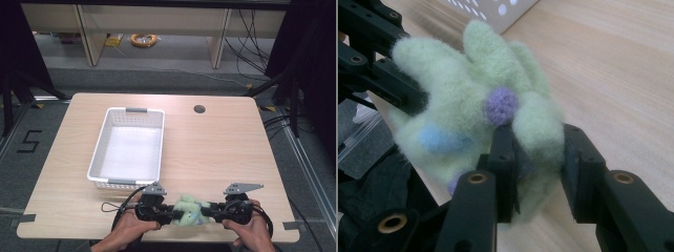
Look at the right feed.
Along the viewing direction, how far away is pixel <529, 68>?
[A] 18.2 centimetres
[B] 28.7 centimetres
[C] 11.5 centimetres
C
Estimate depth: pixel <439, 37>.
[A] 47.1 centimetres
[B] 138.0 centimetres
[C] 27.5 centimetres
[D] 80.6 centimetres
C
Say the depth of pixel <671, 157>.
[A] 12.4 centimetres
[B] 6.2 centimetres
A
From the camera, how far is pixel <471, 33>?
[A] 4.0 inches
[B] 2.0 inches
A
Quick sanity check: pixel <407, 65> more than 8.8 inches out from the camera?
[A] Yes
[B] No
B
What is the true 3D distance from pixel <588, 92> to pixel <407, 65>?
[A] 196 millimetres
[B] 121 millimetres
B
